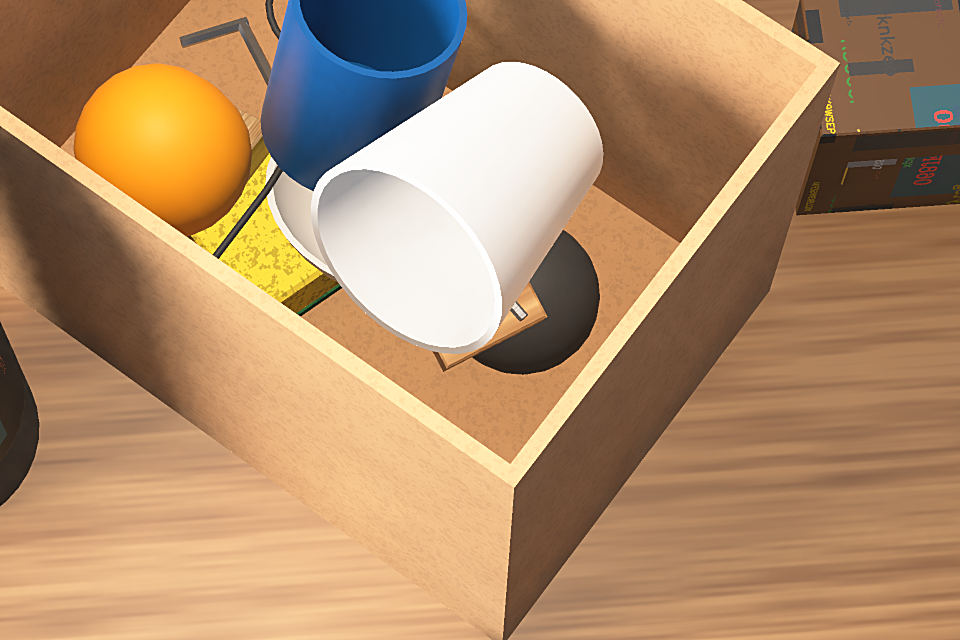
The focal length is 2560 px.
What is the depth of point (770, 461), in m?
1.103
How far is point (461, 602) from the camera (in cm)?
105.4
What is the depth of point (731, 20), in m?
0.940
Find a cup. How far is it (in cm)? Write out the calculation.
Location: (487, 176)
Opposite edges: (349, 294), (599, 134)
Size in pixels = sqrt((599 - 349)^2 + (294 - 134)^2) = 297 px
Actual size ≈ 11.1 cm
Distance from the camera = focal length * actual size / size in pixels = 2560 * 11.1 / 297 = 95.7 cm
